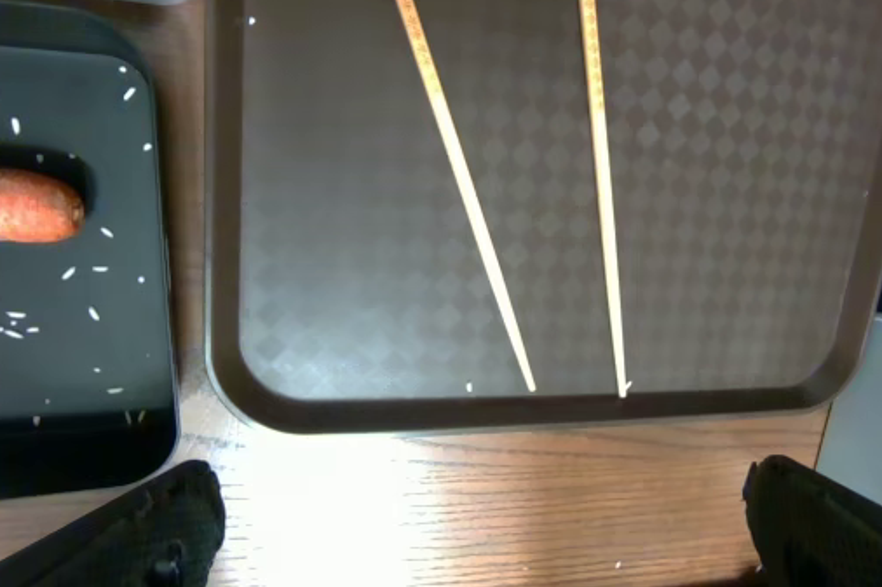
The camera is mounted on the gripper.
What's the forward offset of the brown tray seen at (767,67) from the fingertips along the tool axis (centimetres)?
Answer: Close to 28.0 cm.
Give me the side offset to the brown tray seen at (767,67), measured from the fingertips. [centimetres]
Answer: 16.7 cm to the right.
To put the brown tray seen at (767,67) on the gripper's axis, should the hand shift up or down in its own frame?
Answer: It's up in the gripper's frame.
